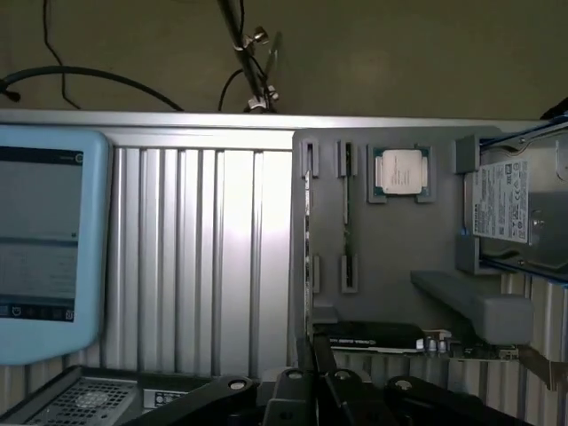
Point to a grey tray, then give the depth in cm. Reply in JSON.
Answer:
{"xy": [400, 253], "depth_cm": 34.9}

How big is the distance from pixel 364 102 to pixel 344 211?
0.982 metres

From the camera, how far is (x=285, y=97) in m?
1.210

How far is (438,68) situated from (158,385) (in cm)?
128.7

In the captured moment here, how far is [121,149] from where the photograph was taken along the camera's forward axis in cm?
36.0

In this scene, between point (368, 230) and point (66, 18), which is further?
point (66, 18)

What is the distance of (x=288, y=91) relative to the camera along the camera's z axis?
3.970ft

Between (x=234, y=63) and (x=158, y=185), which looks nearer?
(x=158, y=185)

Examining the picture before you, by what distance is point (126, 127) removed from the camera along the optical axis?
36.5 cm

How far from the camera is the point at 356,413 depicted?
82mm

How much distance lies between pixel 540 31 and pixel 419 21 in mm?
420

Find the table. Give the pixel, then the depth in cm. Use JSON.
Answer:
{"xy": [205, 258], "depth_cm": 36.2}

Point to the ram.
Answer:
(309, 223)

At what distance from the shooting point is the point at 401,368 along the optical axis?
35.9 cm

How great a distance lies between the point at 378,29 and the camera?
1206 millimetres

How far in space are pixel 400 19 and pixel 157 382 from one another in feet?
4.344

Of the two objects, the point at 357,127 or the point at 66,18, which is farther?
the point at 66,18

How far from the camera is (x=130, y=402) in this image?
1.066 feet

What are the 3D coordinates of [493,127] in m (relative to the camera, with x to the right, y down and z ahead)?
(0.208, -0.089, 0.344)

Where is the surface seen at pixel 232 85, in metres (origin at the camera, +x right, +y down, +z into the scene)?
(-0.177, -0.455, 1.205)
